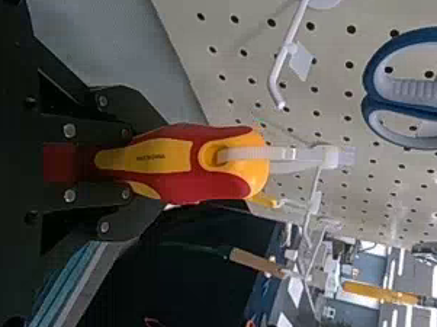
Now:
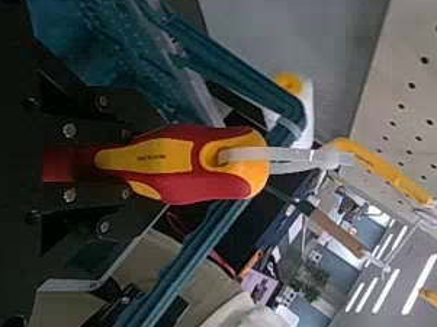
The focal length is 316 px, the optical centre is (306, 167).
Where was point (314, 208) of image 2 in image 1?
[232, 249]
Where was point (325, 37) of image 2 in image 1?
[177, 107]
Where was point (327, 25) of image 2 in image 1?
[173, 98]
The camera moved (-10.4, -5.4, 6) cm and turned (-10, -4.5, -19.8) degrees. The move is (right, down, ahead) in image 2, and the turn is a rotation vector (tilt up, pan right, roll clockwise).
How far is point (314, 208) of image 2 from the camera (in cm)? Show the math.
Match in image 1: (232, 249)
Lens distortion: small
Corrected for the turn = (232, 249) rotated by (10, 4.5, 19.8) degrees = (246, 168)
Parallax in x = 246 − 314 = -68 px
Pixels from centre = 246 − 306 = -60 px
Depth = (focal length × move right − pixels from centre × move ahead) / parallax = (316 × (-10.4) − (-60) × 6) / (-68) = (-3286.4 − (-360)) / (-68) = -2926.4 / (-68) = 43.0 cm
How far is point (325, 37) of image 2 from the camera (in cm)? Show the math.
Match in image 1: (177, 107)
Lens distortion: small
Corrected for the turn = (177, 107) rotated by (10, 4.5, 19.8) degrees = (236, 12)
Parallax in x = 236 − 325 = -89 px
Pixels from centre = 236 − 306 = -70 px
Depth = (focal length × move right − pixels from centre × move ahead) / parallax = (316 × (-10.4) − (-70) × 6) / (-89) = (-3286.4 − (-420)) / (-89) = -2866.4 / (-89) = 32.2 cm
